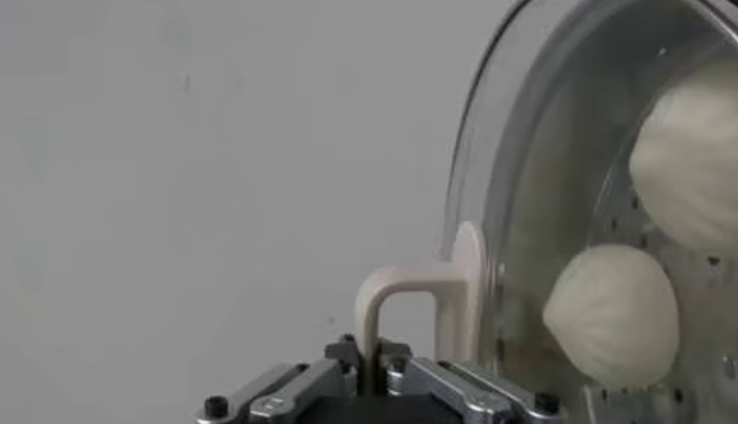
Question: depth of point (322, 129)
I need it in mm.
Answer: 472 mm or so.

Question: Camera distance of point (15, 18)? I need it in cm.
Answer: It's 44.9 cm away.

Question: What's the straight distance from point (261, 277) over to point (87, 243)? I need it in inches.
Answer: Somewhere around 6.9 in.

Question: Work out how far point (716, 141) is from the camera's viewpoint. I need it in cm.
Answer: 17.5 cm or so.

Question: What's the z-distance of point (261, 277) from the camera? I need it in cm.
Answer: It's 48.5 cm away.

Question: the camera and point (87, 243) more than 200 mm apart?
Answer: yes

